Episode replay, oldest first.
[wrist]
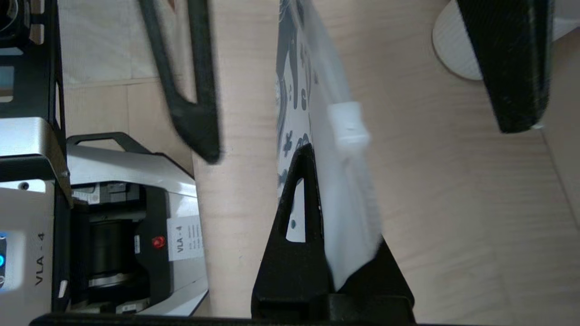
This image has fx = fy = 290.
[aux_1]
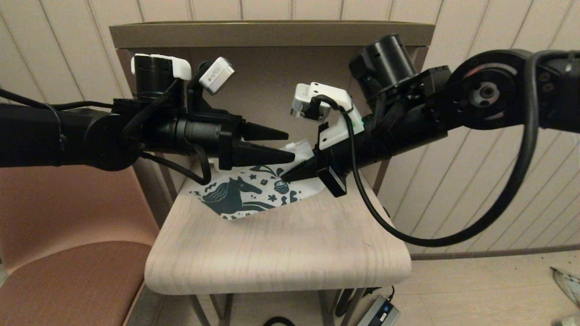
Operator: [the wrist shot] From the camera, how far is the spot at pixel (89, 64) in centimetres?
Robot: 114.6 centimetres
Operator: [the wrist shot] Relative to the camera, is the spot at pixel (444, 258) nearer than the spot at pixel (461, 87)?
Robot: yep
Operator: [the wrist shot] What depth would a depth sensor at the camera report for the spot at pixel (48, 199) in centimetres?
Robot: 38.6 centimetres
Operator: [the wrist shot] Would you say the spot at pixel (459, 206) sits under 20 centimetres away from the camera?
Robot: nope
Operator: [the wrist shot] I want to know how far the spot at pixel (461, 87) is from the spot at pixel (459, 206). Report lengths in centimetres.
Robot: 13.1 centimetres
